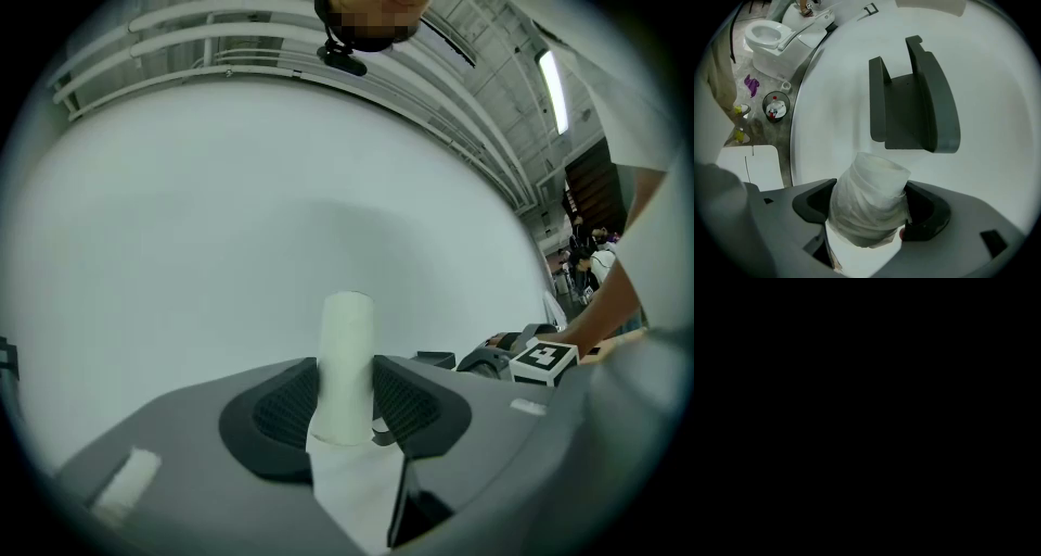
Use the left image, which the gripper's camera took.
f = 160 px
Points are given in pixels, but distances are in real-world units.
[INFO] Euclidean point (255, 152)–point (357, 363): 0.472 meters
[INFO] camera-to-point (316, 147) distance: 0.390 meters
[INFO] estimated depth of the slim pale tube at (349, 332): 0.118 meters
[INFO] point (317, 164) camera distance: 0.362 meters
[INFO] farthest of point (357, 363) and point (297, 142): Point (297, 142)
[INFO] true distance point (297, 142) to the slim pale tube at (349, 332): 0.507 meters
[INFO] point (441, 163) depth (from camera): 0.750 meters
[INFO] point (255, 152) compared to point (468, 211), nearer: Point (255, 152)
